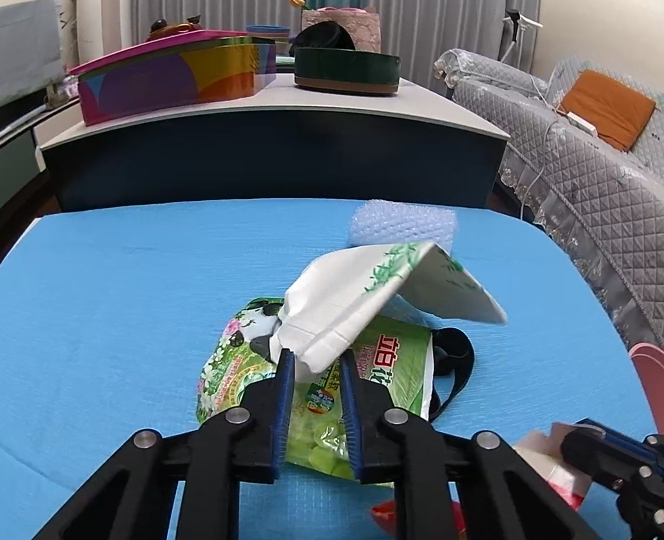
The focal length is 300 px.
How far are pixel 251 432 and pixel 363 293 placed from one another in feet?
0.223

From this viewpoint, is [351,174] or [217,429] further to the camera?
[351,174]

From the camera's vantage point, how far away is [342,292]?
126mm

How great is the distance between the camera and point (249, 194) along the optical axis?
1.034 feet

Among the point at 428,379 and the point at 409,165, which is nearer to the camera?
the point at 428,379

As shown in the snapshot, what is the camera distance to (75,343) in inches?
6.28

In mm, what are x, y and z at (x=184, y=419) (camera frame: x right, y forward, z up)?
(-81, 139, -82)

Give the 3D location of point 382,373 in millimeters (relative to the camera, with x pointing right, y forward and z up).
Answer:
(26, 145, -51)

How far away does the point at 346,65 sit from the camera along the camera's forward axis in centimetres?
30.1

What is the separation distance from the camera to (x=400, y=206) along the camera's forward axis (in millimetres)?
255

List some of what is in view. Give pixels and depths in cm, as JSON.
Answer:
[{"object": "green snack bag", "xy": [318, 395], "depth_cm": 13.6}, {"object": "white folded wrapper", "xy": [367, 296], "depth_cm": 11.7}, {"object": "blue counter", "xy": [96, 306], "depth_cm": 18.7}]

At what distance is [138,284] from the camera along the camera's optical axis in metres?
0.209

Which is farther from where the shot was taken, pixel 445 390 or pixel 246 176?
pixel 246 176

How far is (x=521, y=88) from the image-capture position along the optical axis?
1285 mm

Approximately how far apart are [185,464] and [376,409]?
5.6 cm

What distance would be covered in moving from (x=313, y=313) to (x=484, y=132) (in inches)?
11.35

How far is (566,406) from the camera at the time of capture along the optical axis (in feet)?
0.502

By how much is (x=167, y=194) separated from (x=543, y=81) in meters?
2.098
